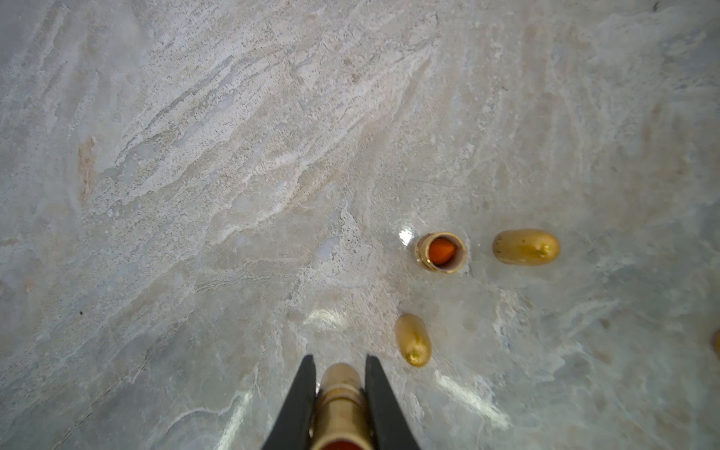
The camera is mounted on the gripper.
the point at (x=530, y=364) depth from viewpoint:
15 centimeters.
Euclidean distance the point at (x=302, y=71) to the point at (x=510, y=118):
15 centimeters.
the point at (x=302, y=71) camera range:
19 centimeters.
farther one between the point at (x=240, y=261) and the point at (x=510, y=118):
The point at (x=240, y=261).
